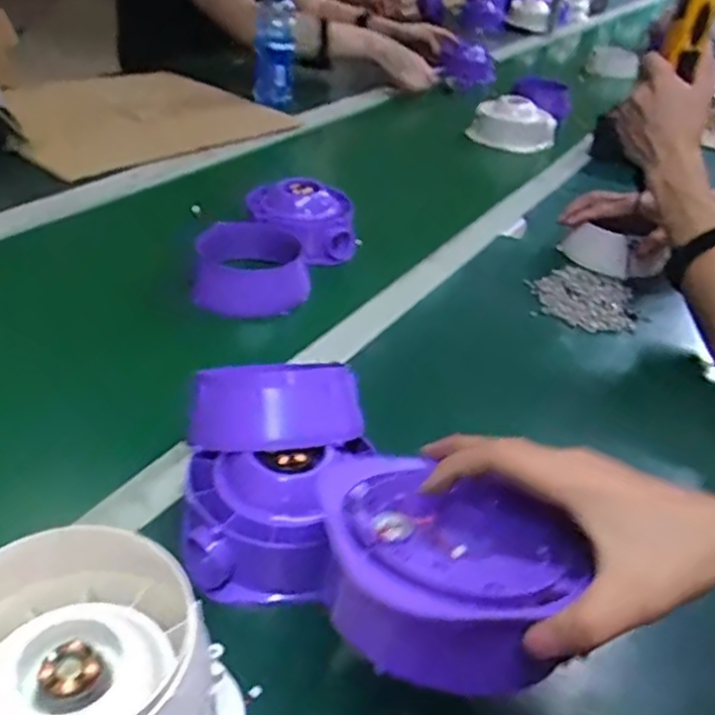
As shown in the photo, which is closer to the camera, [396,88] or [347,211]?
[347,211]

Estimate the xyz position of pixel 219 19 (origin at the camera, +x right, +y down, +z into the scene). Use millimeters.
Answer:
(-274, -673, 1420)

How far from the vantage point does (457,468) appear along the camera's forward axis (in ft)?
1.198

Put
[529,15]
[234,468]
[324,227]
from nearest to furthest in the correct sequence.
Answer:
[234,468]
[324,227]
[529,15]

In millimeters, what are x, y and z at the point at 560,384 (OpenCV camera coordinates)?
(203, 27, 720)

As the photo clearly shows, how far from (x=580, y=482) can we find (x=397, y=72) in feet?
3.991

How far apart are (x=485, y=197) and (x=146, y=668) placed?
1.169m

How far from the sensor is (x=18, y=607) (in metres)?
0.375

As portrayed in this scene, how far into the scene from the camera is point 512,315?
2.506ft

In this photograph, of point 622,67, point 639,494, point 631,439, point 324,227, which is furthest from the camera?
point 622,67

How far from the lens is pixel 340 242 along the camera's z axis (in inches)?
33.25

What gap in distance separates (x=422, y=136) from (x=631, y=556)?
4.032 ft

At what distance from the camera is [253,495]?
0.456 m

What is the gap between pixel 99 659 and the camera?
34.1 centimetres

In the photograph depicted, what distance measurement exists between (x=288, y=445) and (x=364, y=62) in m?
1.150

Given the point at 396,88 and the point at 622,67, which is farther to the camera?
the point at 622,67

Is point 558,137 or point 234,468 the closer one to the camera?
point 234,468

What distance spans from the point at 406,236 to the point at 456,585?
1316 millimetres

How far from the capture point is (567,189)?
1073mm

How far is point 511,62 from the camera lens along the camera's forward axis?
1769 millimetres

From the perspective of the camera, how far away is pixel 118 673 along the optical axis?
0.341 meters

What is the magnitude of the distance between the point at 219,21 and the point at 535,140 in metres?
0.672

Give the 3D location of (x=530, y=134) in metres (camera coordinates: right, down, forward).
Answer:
(0.303, -0.392, 1.264)
